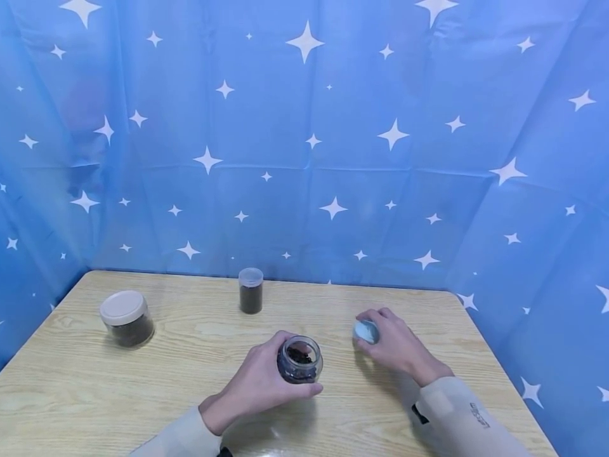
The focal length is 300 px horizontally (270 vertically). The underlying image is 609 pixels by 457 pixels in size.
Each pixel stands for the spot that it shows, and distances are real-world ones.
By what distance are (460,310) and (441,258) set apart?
15.1 cm

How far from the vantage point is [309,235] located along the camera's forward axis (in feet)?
2.424

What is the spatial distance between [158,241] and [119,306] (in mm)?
217

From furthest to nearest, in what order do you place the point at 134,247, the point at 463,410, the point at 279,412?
the point at 134,247 > the point at 279,412 > the point at 463,410

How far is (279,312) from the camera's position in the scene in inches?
28.35

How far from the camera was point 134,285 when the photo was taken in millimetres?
725

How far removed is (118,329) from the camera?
0.560 meters

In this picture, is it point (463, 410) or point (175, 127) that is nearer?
point (463, 410)

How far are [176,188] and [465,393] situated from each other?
65.4cm

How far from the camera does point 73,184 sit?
62.8 centimetres

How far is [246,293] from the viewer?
2.213 feet

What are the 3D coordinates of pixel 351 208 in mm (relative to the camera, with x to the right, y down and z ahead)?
(107, -51, 709)

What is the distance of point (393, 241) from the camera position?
2.490 feet

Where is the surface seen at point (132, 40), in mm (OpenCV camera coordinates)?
(-288, -349, 473)

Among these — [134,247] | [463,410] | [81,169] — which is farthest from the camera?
[134,247]

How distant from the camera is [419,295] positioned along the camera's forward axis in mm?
821

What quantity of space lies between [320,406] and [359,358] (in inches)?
5.40

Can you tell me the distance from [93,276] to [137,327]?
0.288 metres

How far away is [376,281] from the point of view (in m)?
0.813

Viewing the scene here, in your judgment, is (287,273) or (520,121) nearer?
(520,121)

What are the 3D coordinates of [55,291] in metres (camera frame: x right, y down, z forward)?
(-0.587, 0.164, 0.647)

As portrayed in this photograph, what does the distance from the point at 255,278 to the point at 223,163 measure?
0.285m

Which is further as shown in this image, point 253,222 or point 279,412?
point 253,222
